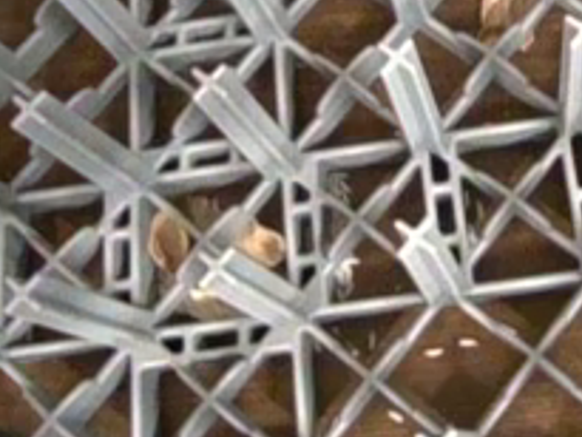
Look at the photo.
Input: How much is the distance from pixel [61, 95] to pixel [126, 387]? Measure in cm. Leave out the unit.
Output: 11.7
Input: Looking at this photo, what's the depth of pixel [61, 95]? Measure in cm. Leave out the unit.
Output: 37.7
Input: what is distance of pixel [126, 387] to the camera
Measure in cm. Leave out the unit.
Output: 33.8
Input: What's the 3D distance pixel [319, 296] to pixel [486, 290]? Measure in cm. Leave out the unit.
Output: 5.7
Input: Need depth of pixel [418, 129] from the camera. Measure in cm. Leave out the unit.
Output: 30.6
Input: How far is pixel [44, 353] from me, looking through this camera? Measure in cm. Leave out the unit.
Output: 34.3
